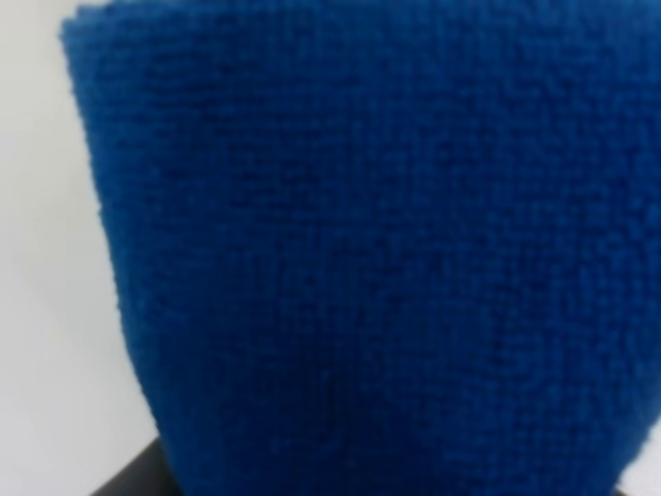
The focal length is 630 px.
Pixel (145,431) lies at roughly 23 centimeters from the camera.
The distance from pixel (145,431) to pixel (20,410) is 5 centimeters.
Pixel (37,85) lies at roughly 22 centimeters from the camera.
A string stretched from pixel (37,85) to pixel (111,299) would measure 8 centimeters.
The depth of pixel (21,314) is 23 centimeters.
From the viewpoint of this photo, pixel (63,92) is 22 centimeters away.
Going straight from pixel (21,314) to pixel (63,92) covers 8 centimeters.
